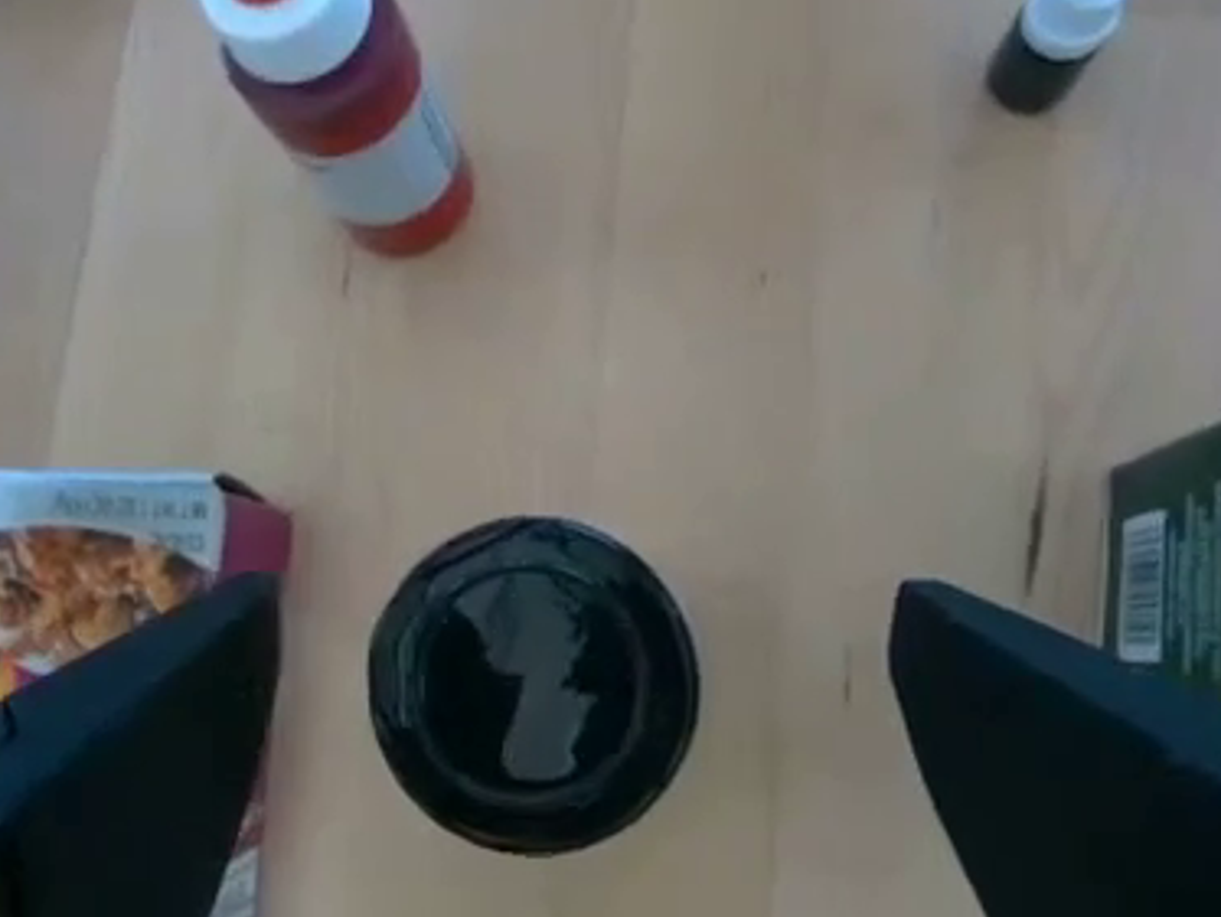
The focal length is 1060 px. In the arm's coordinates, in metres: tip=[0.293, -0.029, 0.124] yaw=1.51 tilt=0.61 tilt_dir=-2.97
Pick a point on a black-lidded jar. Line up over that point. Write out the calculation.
Black-lidded jar: pixel (533, 660)
Where the gripper would land: (598, 638)
Error right in the picture ≈ -0.009 m
Error up in the picture ≈ -0.004 m
Picture right, in the arm's axes = (cos(yaw), sin(yaw)) = (cos(1.51), sin(1.51)) = (0.061, 0.998)
Picture up, in the arm's axes = (-sin(yaw), cos(yaw)) = (-0.998, 0.061)
Move = error right × picture right + error up × picture up = -0.009 × (0.061, 0.998) + (-0.004) × (-0.998, 0.061) = (0.003, -0.009) m
New position = tip + move = (0.293, -0.029) + (0.003, -0.009) = (0.296, -0.038) m
Distance to move = √(0.003² + (-0.009)²) = 0.009 m
Lined up before moving (within 0.02 m)? 0.009 < 0.02, so yes
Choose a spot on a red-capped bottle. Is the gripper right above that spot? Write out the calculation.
Red-capped bottle: pixel (324, 63)
Where the gripper would land: (598, 638)
Error right in the picture ≈ -0.046 m
Error up in the picture ≈ 0.100 m
Picture right, in the arm's axes = (cos(yaw), sin(yaw)) = (cos(1.51), sin(1.51)) = (0.061, 0.998)
Picture up, in the arm's axes = (-sin(yaw), cos(yaw)) = (-0.998, 0.061)
Move = error right × picture right + error up × picture up = -0.046 × (0.061, 0.998) + 0.100 × (-0.998, 0.061) = (-0.103, -0.040) m
New position = tip + move = (0.293, -0.029) + (-0.103, -0.040) = (0.190, -0.069) m
Distance to move = √((-0.103)² + (-0.040)²) = 0.110 m
Lined up (within 0.02 m)? 0.110 ≥ 0.02, so no
